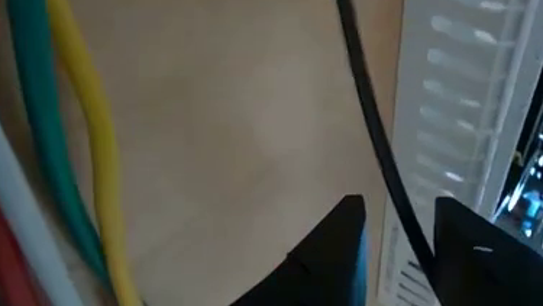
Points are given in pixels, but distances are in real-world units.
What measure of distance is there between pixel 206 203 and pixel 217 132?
0.02 metres

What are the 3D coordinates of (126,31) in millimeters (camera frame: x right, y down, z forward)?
(-30, -26, 105)

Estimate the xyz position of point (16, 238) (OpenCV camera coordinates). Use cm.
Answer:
(-4.5, 1.5, 9.4)

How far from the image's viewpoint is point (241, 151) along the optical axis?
0.15 m

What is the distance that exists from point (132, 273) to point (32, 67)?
0.07 metres

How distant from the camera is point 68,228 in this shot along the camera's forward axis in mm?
110

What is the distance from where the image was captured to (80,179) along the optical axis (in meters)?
0.11

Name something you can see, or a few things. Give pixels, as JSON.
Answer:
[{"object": "thin black zip tie", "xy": [361, 86]}]

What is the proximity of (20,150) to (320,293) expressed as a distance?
6.7 cm

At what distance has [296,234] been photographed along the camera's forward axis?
20.4cm

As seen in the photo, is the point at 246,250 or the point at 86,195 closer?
the point at 86,195

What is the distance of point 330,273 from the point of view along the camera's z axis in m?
0.07

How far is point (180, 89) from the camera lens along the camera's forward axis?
12.3 cm

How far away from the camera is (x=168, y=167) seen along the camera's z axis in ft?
0.43

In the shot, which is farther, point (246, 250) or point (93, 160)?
point (246, 250)

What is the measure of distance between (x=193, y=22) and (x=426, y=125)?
0.389 ft

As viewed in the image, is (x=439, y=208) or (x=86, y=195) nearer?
(x=439, y=208)

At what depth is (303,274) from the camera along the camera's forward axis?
68 millimetres
